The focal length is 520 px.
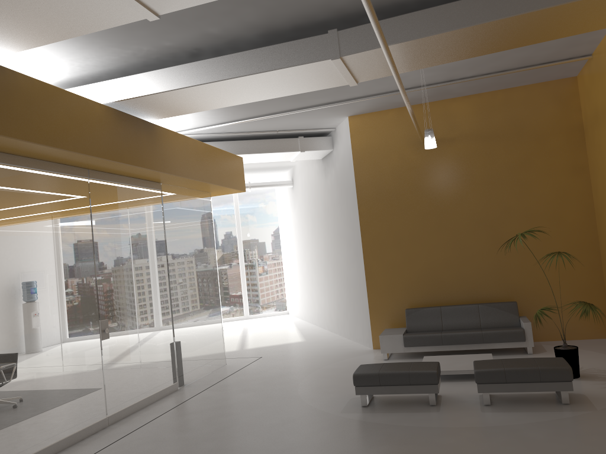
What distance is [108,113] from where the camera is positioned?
21.4 ft

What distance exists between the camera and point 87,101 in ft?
20.2

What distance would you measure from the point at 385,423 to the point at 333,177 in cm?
664

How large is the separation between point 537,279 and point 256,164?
7.78m

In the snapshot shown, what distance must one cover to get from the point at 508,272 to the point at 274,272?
31.8ft

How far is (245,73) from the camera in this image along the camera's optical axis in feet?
19.9

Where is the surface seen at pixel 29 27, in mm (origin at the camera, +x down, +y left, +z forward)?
(-1746, 2393, 4588)

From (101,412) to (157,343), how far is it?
1487 millimetres

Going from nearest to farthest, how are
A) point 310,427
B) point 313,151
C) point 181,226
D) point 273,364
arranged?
point 310,427 → point 181,226 → point 273,364 → point 313,151

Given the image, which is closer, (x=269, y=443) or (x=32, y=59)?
(x=269, y=443)

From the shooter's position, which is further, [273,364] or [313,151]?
[313,151]

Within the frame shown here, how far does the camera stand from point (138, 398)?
23.8 ft

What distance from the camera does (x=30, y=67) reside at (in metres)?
6.39

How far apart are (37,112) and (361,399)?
15.8 ft

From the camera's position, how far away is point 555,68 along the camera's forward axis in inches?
335

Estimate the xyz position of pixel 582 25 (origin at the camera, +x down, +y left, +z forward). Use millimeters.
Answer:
(-2197, -3033, 5705)

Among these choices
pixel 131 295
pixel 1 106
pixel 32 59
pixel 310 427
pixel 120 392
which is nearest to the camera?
pixel 1 106

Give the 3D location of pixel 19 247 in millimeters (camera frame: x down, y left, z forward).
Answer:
(225, 3027, 5610)

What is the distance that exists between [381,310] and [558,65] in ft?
16.9

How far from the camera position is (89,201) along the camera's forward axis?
266 inches

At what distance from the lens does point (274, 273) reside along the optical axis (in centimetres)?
1778

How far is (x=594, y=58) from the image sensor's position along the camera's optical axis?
311 inches

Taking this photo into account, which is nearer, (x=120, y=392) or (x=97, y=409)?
(x=97, y=409)
